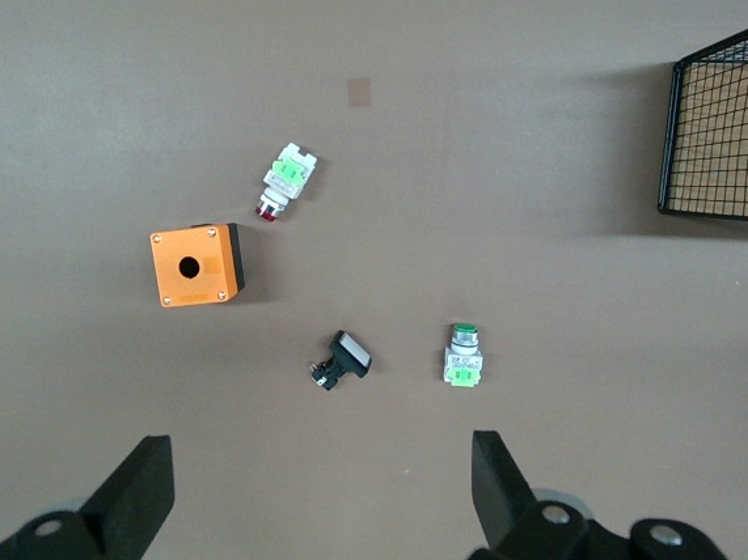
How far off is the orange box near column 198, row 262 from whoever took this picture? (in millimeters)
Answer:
512 millimeters
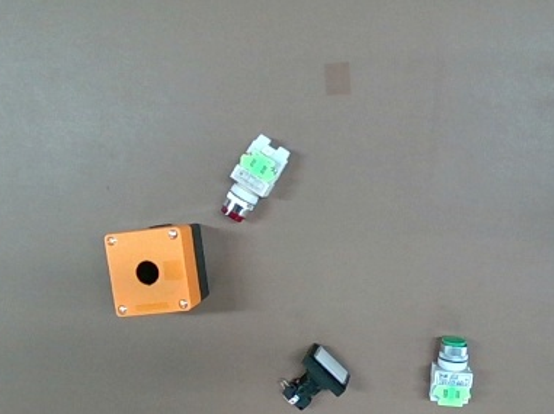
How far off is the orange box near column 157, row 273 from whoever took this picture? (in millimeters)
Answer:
523 millimeters
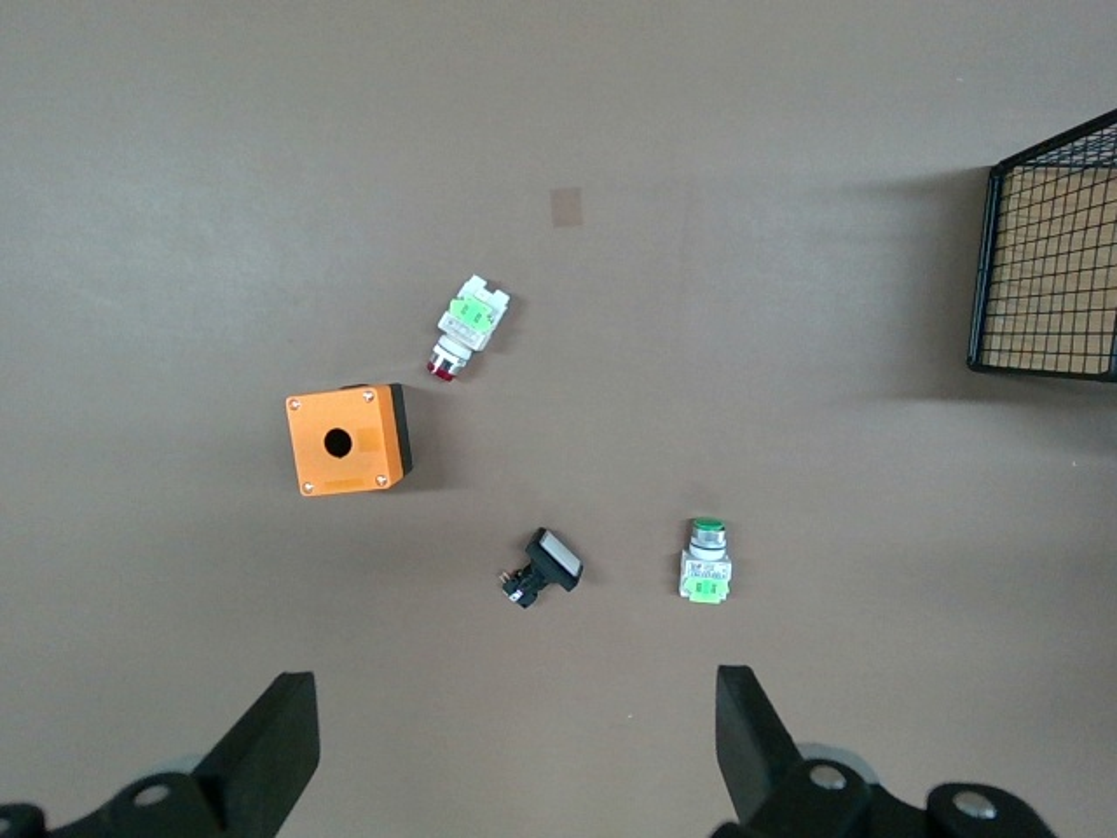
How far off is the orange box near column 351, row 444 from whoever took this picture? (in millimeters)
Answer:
522 millimeters
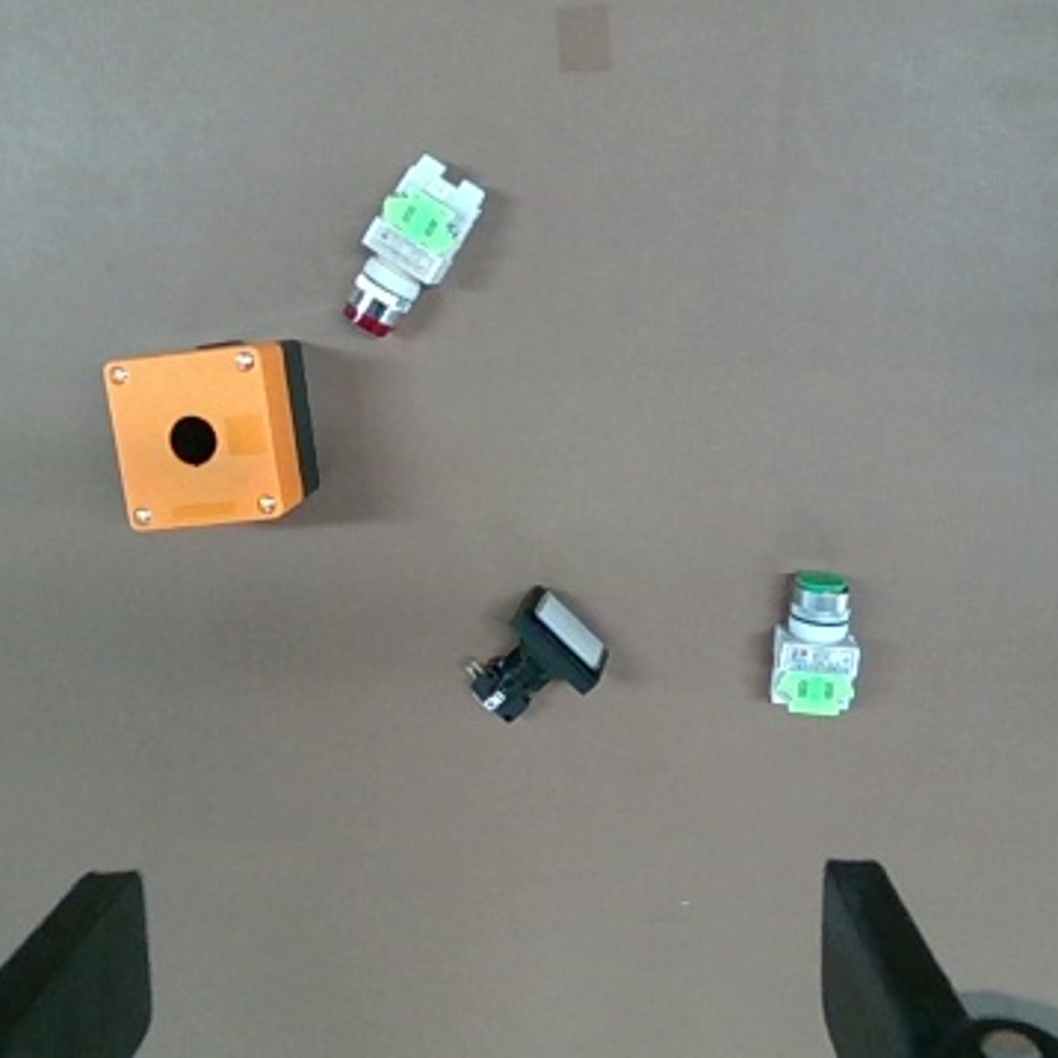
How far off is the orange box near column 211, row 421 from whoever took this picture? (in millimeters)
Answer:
505 millimeters
